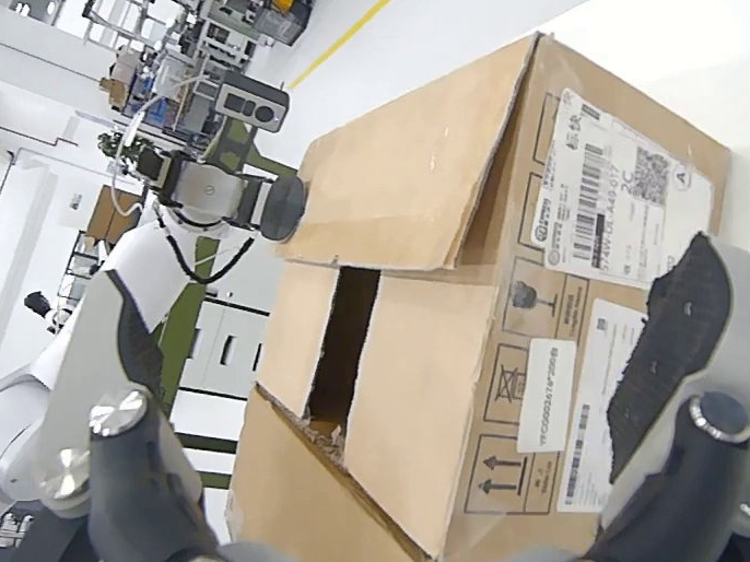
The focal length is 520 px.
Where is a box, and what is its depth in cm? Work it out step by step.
Position in the image: (479, 248)
Opposite edges: (407, 554), (553, 41)
Size in the image = √((553 − 407)² + (554 − 41)²) = 533 px
Actual size ≈ 23.8 cm
Distance = focal length × actual size / size in the image = 520 × 23.8 / 533 = 23.2 cm
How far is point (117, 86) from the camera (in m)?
4.714
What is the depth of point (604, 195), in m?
0.250
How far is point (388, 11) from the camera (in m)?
2.751
